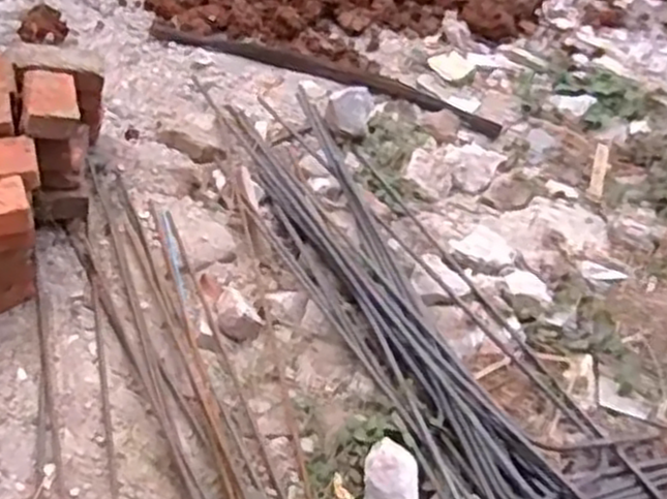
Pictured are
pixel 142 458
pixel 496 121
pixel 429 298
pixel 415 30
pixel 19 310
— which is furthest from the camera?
pixel 415 30

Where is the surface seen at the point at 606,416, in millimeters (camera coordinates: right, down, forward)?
(395, 241, 1191)

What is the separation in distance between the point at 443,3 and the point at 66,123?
4.107 ft

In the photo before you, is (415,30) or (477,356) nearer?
(477,356)

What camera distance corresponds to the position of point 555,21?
217.3 cm

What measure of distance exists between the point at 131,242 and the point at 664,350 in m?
0.878

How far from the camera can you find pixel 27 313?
3.870 feet

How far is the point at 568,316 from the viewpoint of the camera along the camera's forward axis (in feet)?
4.294

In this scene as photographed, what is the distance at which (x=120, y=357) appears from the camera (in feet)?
3.779

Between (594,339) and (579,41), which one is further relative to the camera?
(579,41)

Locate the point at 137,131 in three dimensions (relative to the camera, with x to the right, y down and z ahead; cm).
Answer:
(-38.6, -23.2, 152.9)

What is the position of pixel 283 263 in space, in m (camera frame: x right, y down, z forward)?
(-0.086, 0.024, 1.360)

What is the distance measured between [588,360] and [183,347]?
0.617m

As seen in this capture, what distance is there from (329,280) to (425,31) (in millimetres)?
953

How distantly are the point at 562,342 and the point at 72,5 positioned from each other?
1394 millimetres

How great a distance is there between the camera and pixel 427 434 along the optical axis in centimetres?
109.9

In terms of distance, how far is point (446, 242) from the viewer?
4.739 feet

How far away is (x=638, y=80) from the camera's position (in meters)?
1.912

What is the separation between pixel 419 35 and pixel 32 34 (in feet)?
3.088

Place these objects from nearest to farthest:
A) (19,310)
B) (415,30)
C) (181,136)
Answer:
1. (19,310)
2. (181,136)
3. (415,30)

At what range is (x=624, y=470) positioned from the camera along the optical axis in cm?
111.3

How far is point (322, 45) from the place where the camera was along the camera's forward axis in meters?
1.883

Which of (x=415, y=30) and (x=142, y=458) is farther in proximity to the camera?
(x=415, y=30)
